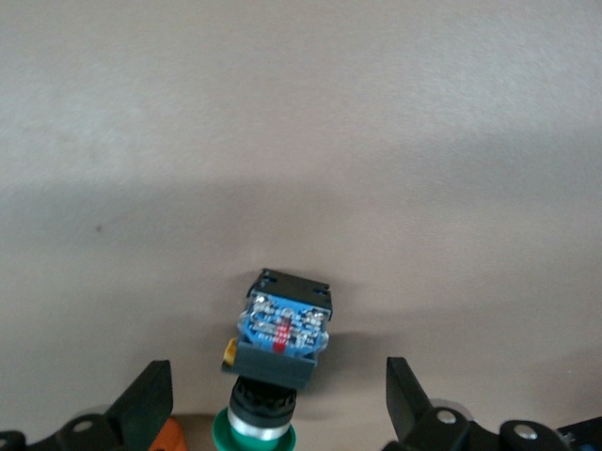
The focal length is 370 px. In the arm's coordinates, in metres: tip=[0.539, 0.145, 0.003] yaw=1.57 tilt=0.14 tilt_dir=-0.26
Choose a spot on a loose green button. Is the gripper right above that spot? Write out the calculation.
Loose green button: pixel (277, 362)
Spot straight below the gripper: (281, 367)
Gap right in the image ≈ 0.000 m
Gap up in the image ≈ 0.011 m
Image right, in the arm's axes = (cos(yaw), sin(yaw)) = (cos(1.57), sin(1.57)) = (0.001, 1.000)
Image up, in the arm's axes = (-sin(yaw), cos(yaw)) = (-1.000, 0.001)
Move = gap right * image right + gap up * image up = 0.000 * (0.001, 1.000) + 0.011 * (-1.000, 0.001) = (-0.011, 0.000) m
New position = tip + move = (0.539, 0.145) + (-0.011, 0.000) = (0.528, 0.145) m
Distance to move = sqrt((-0.011)^2 + 0.000^2) = 0.011 m
Lined up (within 0.02 m)? 0.011 < 0.02, so yes
